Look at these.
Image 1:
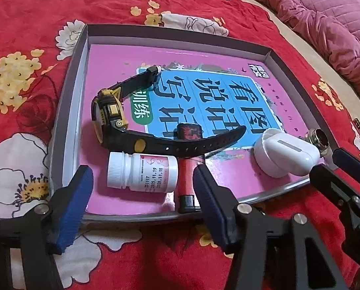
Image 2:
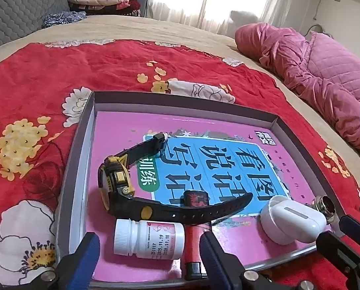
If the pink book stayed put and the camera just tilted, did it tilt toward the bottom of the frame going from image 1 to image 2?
No.
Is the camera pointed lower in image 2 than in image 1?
No.
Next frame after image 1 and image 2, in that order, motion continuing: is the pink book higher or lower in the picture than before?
Lower.
